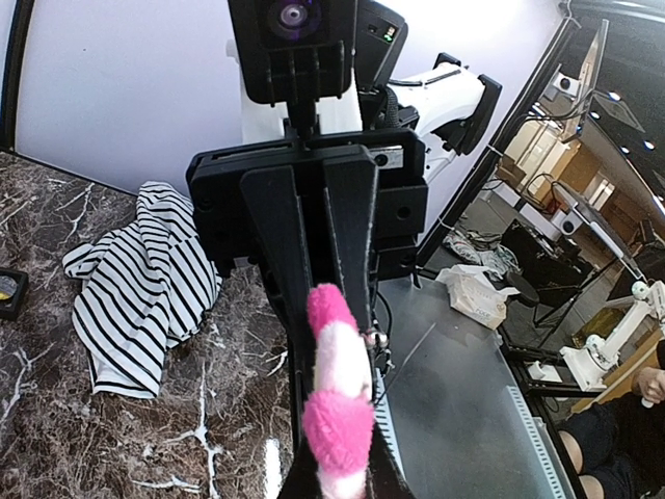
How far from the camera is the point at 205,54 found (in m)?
0.540

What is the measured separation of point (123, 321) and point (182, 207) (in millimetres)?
229

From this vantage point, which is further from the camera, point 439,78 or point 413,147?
point 439,78

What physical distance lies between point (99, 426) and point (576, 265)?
4493mm

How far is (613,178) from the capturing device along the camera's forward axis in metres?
4.075

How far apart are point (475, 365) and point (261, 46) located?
743 mm

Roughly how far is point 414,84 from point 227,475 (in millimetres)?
454

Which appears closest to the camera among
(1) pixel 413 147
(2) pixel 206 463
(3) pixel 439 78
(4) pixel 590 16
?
(1) pixel 413 147

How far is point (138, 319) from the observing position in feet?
1.300

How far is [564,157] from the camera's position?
13.347 ft

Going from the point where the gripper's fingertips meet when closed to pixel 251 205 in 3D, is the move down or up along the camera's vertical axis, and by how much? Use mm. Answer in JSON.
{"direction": "up", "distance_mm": 68}

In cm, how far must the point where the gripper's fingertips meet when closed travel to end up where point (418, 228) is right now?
10.2

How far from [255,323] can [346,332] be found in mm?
469

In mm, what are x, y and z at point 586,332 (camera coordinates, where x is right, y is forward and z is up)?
(2898, 3205, -953)

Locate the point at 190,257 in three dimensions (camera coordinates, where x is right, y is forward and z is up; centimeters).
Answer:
(-19.7, 48.2, -1.4)

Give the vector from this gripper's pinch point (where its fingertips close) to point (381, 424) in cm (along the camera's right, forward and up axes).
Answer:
(7.4, 37.4, -20.1)

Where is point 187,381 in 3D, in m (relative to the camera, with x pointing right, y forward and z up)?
(-0.172, 0.391, -0.163)

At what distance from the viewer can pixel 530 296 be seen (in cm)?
216.5

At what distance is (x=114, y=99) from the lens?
555 mm

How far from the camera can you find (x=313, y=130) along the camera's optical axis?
0.472 feet

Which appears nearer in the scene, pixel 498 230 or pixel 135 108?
pixel 135 108

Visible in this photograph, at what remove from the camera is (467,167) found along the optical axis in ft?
2.376

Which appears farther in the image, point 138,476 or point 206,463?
point 206,463

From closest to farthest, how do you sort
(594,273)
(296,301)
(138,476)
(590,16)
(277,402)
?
(296,301)
(138,476)
(277,402)
(590,16)
(594,273)

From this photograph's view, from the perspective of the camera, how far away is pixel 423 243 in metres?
0.831

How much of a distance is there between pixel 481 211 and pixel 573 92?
4217mm

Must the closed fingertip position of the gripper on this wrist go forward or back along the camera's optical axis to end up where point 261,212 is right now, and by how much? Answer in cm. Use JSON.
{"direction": "forward", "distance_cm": 2.4}
